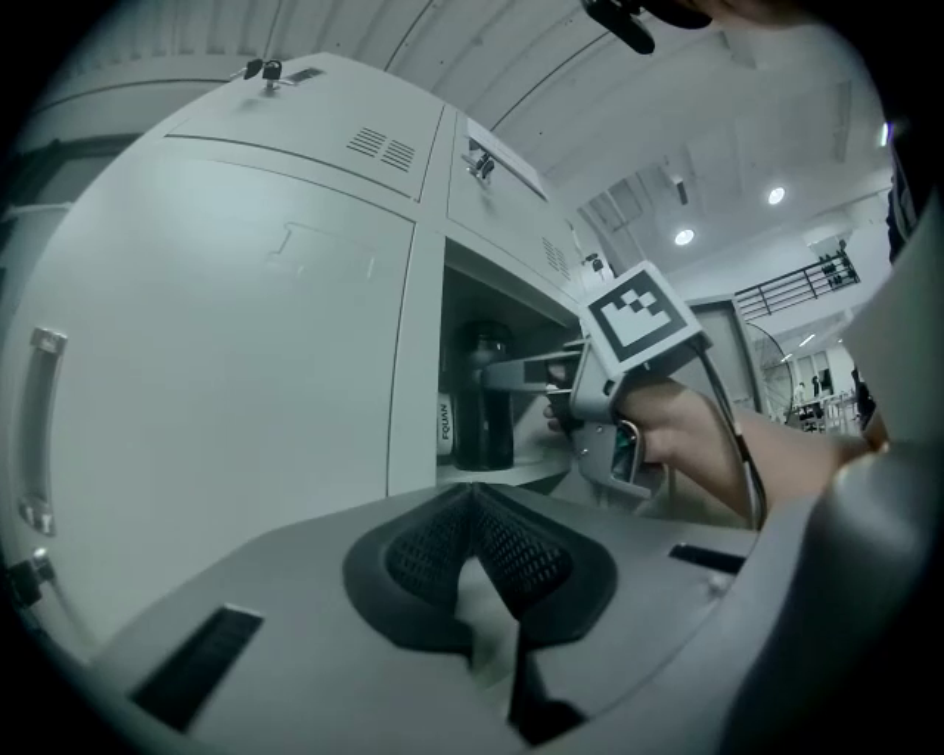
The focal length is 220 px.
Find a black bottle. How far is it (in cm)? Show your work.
Pixel: (483, 447)
Edge pixels: (477, 322), (482, 469)
Size in the image = √((482 − 477)² + (469 − 322)²) = 147 px
True size ≈ 18.7 cm
Depth = focal length × true size / size in the image = 220 × 18.7 / 147 = 28.0 cm
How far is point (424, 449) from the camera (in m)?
0.13
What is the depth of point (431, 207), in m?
0.18
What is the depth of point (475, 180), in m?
0.25
